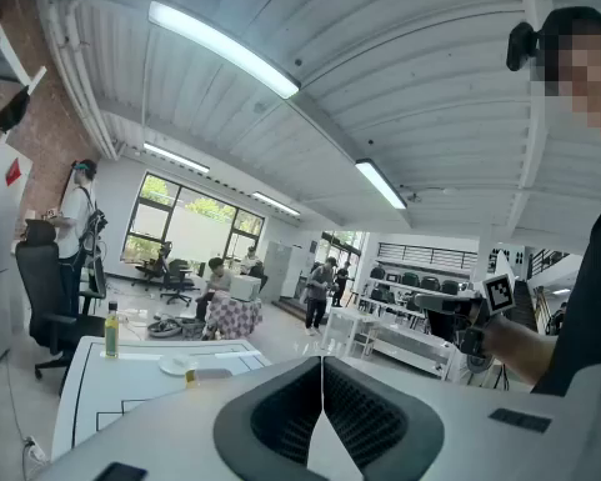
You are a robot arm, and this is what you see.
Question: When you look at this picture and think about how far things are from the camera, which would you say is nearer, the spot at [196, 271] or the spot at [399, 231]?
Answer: spot at [399, 231]

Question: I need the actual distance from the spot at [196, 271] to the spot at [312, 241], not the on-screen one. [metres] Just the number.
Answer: 3.7

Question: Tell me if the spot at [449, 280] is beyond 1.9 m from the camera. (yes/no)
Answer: Yes.

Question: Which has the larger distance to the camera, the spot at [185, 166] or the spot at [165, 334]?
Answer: spot at [185, 166]

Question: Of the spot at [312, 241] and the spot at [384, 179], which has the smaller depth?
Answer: spot at [384, 179]

